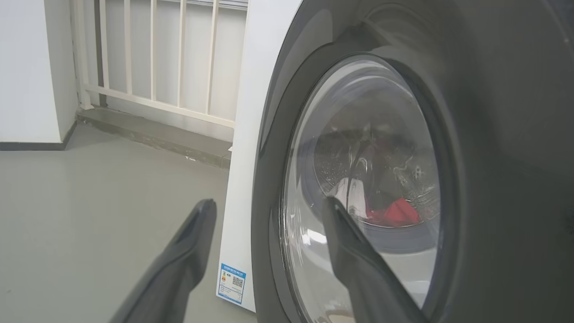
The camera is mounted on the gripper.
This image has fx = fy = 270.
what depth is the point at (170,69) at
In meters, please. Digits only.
1.321

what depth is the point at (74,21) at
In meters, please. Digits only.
1.246

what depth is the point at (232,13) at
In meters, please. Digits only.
1.175

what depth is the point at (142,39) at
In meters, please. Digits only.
1.292

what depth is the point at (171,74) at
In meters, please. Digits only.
1.330

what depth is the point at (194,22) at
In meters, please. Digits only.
1.222

